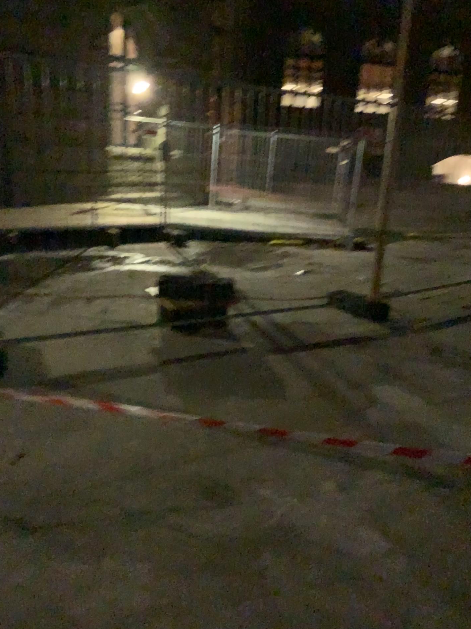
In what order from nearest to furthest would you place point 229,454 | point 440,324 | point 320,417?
point 229,454 → point 320,417 → point 440,324

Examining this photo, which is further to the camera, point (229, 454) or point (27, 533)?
point (229, 454)

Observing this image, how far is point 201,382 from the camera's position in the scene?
3.38m

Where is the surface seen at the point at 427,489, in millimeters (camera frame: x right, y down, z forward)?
(857, 779, 2369)

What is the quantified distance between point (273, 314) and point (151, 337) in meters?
1.21

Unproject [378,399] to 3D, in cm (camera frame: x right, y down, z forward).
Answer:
(87, 52, 323)

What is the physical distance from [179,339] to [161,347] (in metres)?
0.21

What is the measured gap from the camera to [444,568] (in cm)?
191

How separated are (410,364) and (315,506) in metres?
1.93

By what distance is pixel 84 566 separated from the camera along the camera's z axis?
1.84 meters

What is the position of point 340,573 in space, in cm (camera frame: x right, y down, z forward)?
(37, 91, 186)

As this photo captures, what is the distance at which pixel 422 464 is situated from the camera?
8.29 ft

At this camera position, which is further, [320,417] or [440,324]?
[440,324]

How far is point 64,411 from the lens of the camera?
9.52ft

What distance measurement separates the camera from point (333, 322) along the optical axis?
467 centimetres

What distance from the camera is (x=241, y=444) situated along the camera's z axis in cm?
267

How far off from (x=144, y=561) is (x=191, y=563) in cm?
17

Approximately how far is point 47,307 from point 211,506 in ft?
10.1

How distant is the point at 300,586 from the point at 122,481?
907mm

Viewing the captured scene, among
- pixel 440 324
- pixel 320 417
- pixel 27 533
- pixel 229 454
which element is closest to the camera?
pixel 27 533

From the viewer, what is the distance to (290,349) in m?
3.99

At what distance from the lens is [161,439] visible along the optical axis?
8.81 ft
